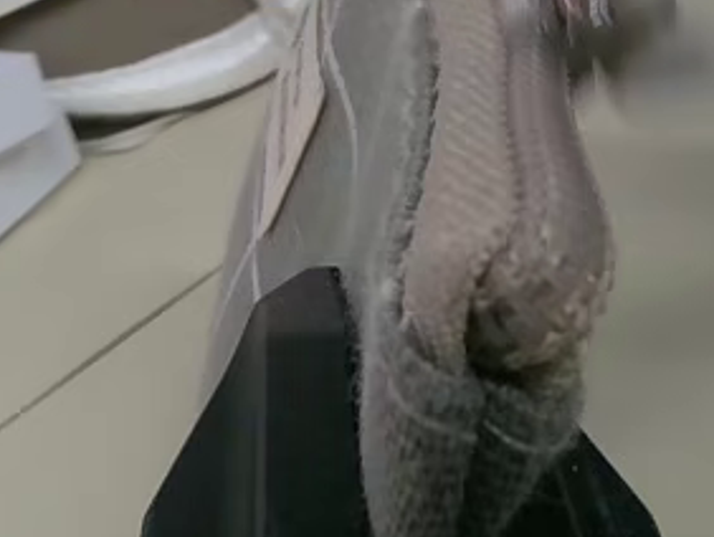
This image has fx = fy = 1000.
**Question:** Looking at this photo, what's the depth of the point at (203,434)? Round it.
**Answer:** 7 centimeters.

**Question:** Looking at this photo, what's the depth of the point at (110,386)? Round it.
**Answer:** 25 centimeters.

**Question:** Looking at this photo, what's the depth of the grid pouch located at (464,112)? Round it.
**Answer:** 7 centimeters.

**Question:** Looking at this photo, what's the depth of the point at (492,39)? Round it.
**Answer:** 7 centimeters.

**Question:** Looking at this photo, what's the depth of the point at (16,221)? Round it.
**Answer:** 34 centimeters.

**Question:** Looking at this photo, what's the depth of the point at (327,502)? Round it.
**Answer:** 6 centimeters.

